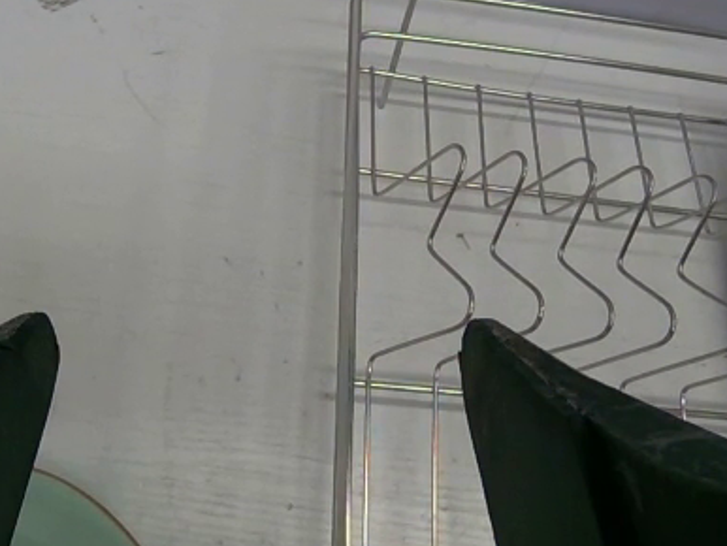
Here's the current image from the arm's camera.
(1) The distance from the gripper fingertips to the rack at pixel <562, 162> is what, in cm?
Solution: about 32.4 centimetres
